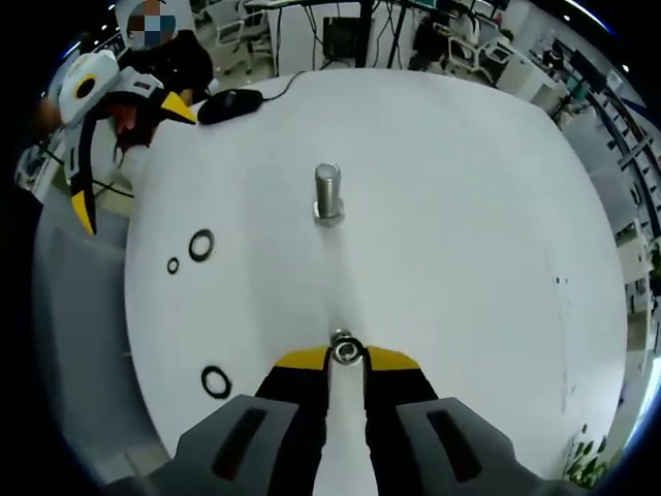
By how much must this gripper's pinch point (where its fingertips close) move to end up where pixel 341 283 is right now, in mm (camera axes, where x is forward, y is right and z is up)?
(68, -2, 34)

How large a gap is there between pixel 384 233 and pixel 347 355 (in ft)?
0.412

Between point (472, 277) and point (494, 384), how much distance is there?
5.05 inches

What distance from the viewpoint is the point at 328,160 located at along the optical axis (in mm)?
235

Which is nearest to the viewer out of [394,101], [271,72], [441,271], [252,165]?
[441,271]

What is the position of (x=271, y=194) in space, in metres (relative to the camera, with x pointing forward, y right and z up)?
(0.219, -0.071, 0.061)

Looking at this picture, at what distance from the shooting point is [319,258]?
7.85 inches

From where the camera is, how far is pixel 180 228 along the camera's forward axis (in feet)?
0.670

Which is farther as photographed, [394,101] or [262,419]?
[394,101]

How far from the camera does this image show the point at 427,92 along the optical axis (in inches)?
11.85

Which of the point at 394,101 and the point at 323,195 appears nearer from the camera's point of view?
the point at 323,195

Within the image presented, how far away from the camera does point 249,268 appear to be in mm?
194

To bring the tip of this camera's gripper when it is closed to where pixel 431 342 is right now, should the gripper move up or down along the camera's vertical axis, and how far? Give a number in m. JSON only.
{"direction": "down", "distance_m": 0.022}

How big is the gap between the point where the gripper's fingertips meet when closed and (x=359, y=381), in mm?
67

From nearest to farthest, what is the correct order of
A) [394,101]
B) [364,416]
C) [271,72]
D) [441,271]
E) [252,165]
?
1. [364,416]
2. [441,271]
3. [252,165]
4. [394,101]
5. [271,72]

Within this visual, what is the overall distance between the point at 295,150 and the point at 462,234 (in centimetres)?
21.4

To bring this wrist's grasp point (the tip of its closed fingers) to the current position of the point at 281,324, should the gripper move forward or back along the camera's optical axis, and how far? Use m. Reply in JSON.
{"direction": "forward", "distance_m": 0.054}

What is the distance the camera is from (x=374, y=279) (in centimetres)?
19.5

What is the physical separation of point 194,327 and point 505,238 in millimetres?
364

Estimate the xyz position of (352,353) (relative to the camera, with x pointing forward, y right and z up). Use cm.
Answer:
(12.3, 0.9, -6.2)

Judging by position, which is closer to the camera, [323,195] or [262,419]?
[262,419]

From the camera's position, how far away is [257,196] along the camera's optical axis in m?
0.218

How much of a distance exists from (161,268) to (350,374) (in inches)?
9.07

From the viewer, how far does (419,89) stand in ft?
0.993

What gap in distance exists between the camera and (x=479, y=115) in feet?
0.968

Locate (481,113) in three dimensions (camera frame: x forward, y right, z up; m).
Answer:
(0.300, 0.285, 0.277)

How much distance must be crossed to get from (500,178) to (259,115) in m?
0.367
